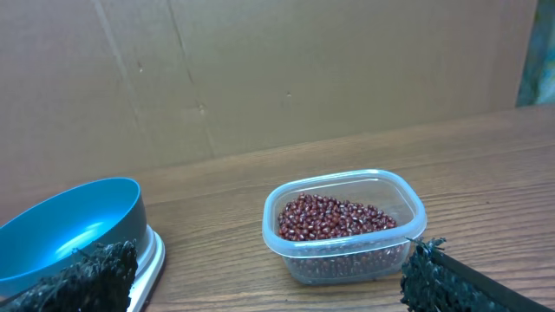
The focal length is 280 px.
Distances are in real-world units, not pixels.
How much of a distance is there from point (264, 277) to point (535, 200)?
1.136 feet

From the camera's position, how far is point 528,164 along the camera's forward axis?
0.41 metres

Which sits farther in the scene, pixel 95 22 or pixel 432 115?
pixel 432 115

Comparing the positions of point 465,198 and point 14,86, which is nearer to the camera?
point 465,198

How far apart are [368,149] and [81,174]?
67.1 cm

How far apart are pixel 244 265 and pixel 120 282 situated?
27.3 cm

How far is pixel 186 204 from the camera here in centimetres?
49.6

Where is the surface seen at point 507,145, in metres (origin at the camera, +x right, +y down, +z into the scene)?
(0.392, -0.016, 0.469)

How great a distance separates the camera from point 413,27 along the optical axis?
21.14 inches

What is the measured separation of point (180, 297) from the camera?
1.037 ft

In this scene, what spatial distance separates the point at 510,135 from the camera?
0.50 m

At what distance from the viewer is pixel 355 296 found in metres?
0.28

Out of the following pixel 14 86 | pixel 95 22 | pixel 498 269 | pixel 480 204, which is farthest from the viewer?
pixel 14 86

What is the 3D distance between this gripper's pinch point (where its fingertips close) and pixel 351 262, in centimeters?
19.6

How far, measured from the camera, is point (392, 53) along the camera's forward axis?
0.56 m

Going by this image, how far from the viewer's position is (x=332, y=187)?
347 mm

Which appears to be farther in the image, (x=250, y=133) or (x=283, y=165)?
(x=250, y=133)

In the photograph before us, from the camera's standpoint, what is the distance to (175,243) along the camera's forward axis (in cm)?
40.5

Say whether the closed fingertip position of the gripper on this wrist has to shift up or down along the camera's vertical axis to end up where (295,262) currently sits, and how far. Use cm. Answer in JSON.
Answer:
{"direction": "down", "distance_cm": 6.8}

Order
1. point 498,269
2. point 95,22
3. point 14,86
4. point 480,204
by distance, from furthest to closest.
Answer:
point 14,86, point 95,22, point 480,204, point 498,269

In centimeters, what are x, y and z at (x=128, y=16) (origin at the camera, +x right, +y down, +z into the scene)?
(-28.2, -26.6, 53.6)

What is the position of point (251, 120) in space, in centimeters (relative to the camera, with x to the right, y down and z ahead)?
(-5.1, -7.7, 61.9)

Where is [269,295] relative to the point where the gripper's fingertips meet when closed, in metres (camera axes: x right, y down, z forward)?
(-0.006, 0.114, 0.203)

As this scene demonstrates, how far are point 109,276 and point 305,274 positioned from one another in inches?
9.20

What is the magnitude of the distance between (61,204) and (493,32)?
78.9 centimetres

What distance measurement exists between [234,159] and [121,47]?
1.056ft

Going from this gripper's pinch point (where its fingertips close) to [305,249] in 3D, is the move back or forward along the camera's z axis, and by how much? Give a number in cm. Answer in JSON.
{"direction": "forward", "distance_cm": 15.7}
